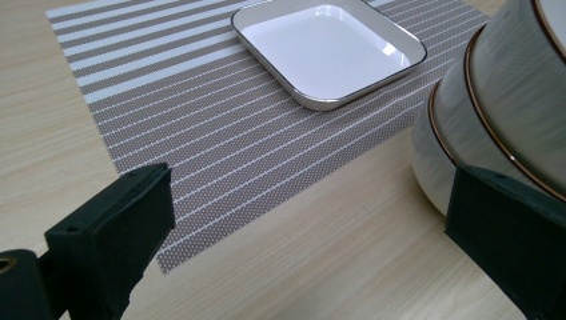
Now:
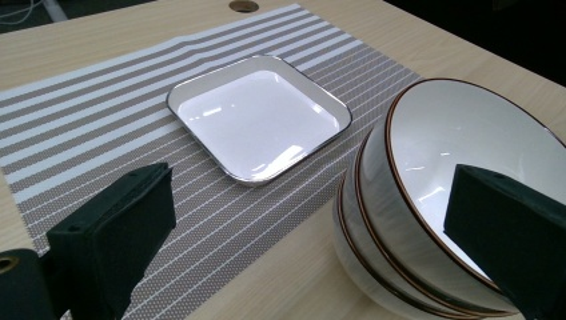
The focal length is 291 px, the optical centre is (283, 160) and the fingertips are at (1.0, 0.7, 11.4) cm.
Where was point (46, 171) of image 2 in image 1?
[113, 78]
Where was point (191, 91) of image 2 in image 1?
[256, 17]
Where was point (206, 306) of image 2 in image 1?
[261, 220]
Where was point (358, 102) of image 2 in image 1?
[432, 42]
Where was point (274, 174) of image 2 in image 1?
[342, 98]
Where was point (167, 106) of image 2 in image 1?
[233, 27]
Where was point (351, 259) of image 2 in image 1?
[435, 176]
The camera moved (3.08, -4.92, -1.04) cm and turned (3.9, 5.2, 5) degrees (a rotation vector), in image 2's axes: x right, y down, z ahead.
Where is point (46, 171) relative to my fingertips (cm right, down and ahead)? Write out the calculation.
In image 1: (113, 78)
Lens distortion: small
Corrected for the turn = (113, 78) rotated by (-3.9, -5.2, -5) degrees = (72, 112)
Disparity in y = 112 - 171 = -59 px
Pixels from centre = 112 - 160 = -48 px
Depth = (focal length * move down - pixels from centre * move ahead) / disparity = (291 * (-4.92) - (-48) * (-1.04)) / (-59) = (-1431.72 - 49.92) / (-59) = -1481.64 / (-59) = 25.1 cm
Right of the camera: about -20.7 cm
Down from the camera: about 1.0 cm
Offset = (right, down, depth) - fingertips = (-20.7, 1.0, 25.1) - (1.0, 0.7, 11.4) = (-21.7, 0.3, 13.7) cm
Between the fingers? no
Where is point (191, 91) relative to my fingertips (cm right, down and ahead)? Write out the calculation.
In image 1: (256, 17)
Lens distortion: small
Corrected for the turn = (256, 17) rotated by (-3.9, -5.2, -5) degrees = (219, 43)
Disparity in y = 43 - 91 = -48 px
Pixels from centre = 43 - 160 = -117 px
Depth = (focal length * move down - pixels from centre * move ahead) / disparity = (291 * (-4.92) - (-117) * (-1.04)) / (-48) = (-1431.72 - 121.68) / (-48) = -1553.4 / (-48) = 32.4 cm
Right of the camera = (x - centre x) * depth / focal length = (191 - 283) * 32.4 / 291 = -10.2 cm
Down from the camera = (y - centre y) * depth / focal length = (91 - 160) * 32.4 / 291 = -7.7 cm
Offset = (right, down, depth) - fingertips = (-10.2, -7.7, 32.4) - (1.0, 0.7, 11.4) = (-11.2, -8.4, 21.0) cm
Between the fingers? no
